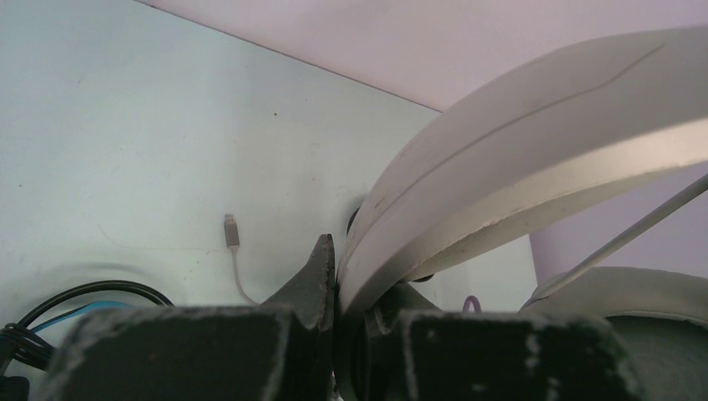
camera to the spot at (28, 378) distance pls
14.5 in.
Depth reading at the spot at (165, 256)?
19.0 in.
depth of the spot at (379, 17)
24.2 in.
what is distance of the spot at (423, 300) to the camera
3.3 in.
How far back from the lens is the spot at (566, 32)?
25.4 in.
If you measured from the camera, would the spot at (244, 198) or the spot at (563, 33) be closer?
The spot at (244, 198).
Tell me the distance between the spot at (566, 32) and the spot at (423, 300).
29.3 in.
